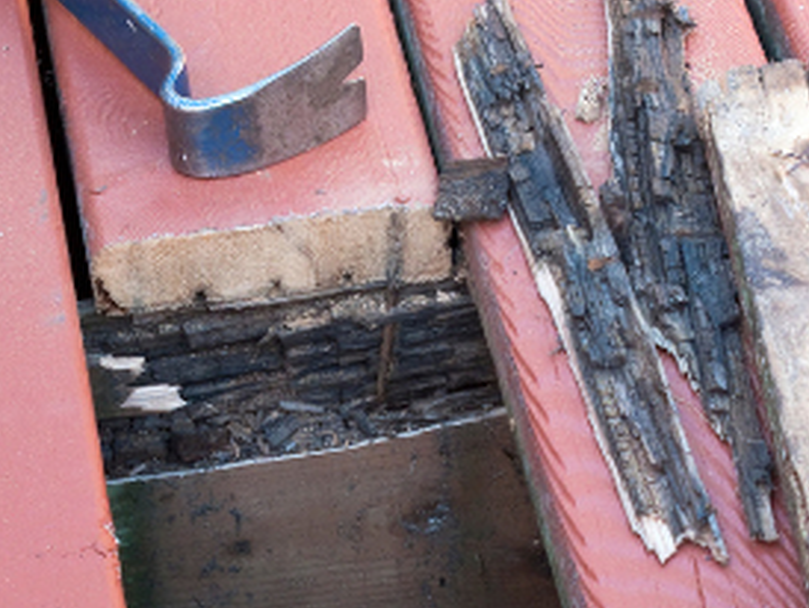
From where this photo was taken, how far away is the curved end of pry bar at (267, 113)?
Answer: 816 millimetres.
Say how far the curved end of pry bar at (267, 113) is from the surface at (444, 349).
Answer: 135 millimetres.
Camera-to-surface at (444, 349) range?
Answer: 889 millimetres.
